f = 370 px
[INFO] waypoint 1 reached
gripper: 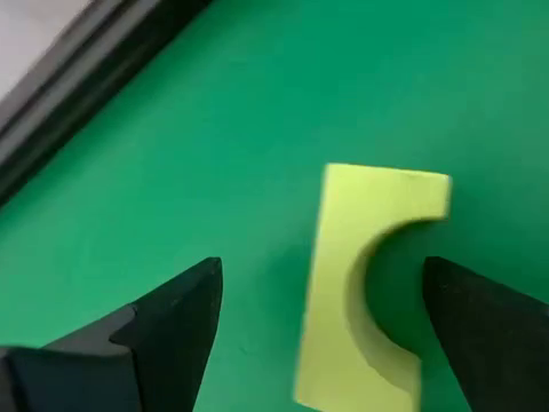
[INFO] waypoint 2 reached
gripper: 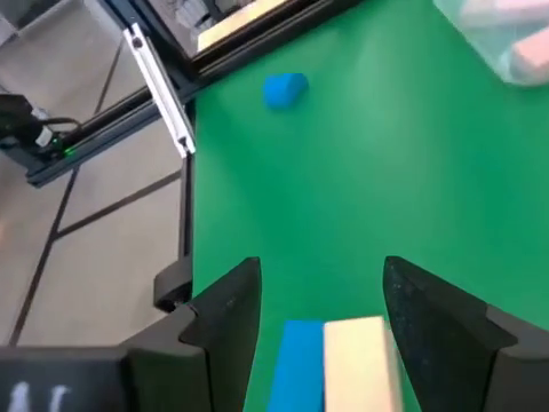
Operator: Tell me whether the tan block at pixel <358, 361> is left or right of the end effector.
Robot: I'd say right.
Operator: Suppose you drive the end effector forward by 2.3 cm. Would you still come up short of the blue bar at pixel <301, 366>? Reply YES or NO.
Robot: YES
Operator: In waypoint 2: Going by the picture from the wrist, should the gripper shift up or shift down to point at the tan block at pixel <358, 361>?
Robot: Move the hand down.
